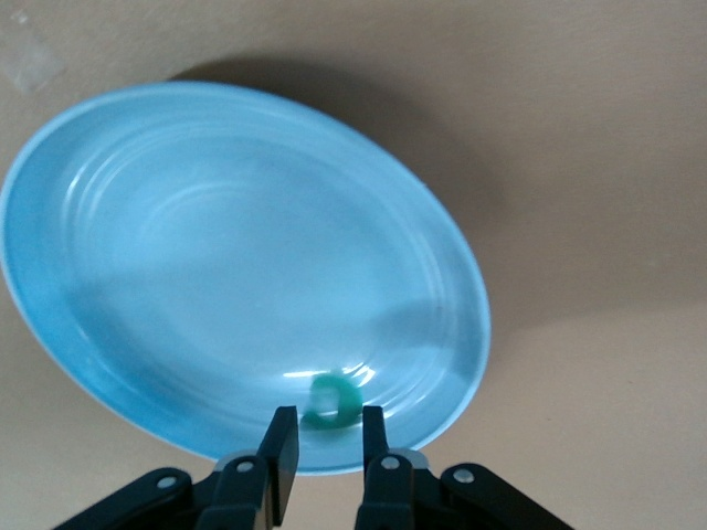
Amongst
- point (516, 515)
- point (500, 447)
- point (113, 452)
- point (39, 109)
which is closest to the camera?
point (516, 515)

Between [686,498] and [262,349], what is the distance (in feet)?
0.815

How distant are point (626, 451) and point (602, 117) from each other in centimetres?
17.9

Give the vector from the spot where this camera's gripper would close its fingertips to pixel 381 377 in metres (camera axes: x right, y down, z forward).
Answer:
(0.022, -0.012, 0.036)

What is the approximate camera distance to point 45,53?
0.480 feet

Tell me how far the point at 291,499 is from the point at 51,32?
0.922 ft

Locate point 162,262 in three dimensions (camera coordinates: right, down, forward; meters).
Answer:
(-0.083, -0.003, 0.182)

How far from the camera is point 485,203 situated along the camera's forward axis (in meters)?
0.157

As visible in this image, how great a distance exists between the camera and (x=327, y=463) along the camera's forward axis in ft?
0.709

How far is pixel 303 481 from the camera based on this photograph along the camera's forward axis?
27.2 centimetres

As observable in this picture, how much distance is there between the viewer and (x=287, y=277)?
0.179 metres

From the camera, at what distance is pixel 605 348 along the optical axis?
18.7 cm

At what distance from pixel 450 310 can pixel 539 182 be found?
0.058 meters

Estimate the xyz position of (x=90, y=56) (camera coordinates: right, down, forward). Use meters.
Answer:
(-0.091, -0.073, 0.145)

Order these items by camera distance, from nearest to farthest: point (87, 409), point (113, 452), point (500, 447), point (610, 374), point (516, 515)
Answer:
point (516, 515)
point (610, 374)
point (500, 447)
point (87, 409)
point (113, 452)

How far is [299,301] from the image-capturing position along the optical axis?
0.186 m

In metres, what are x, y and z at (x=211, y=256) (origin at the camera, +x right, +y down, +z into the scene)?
(-0.060, -0.005, 0.177)

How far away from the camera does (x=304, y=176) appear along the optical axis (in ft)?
0.497

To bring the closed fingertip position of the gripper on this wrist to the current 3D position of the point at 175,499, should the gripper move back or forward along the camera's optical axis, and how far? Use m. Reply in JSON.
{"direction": "back", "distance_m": 0.059}

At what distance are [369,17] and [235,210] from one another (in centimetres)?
8.2

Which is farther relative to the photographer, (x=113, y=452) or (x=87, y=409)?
(x=113, y=452)

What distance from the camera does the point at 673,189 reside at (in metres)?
0.146

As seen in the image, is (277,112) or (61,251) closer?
(277,112)

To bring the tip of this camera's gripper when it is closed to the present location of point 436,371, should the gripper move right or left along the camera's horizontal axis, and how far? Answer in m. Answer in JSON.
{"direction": "right", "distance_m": 0.045}

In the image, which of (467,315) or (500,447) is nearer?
(467,315)

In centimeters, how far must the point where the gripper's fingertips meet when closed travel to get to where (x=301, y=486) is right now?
13.8

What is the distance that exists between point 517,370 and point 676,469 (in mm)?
114
